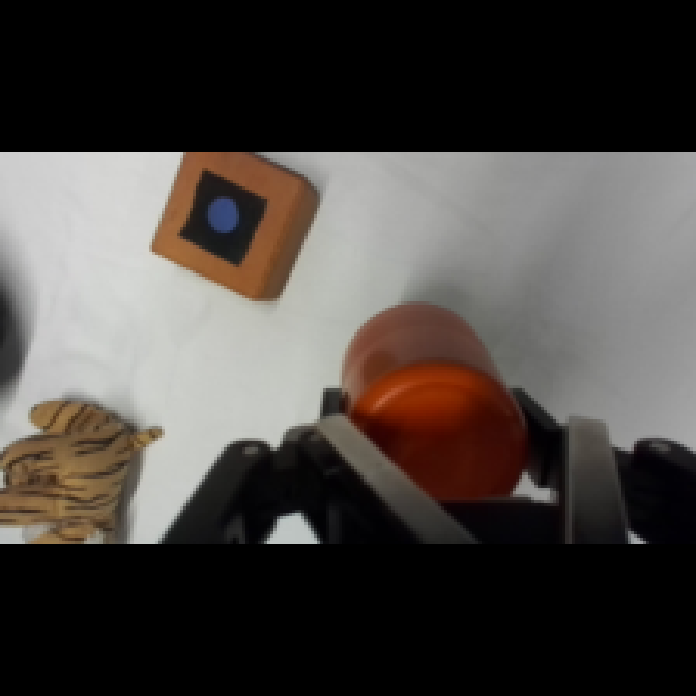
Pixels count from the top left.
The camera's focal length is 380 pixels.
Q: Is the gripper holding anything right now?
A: Yes, it has a shiny orange-red, rounded, cup-like object between its fingers.
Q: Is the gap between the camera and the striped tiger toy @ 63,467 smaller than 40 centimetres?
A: Yes.
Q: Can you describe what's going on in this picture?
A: A black and grey gripper reaches in over a white surface and has a shiny orange-red rounded object between its fingers. A wooden block with a black patch and a blue dot sits toward the top left, and a striped tiger toy lies at the lower left. Part of something dark also shows at the left edge.
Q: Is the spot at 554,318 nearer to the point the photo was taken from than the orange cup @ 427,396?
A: No.
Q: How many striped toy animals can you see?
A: There is one striped toy animal.
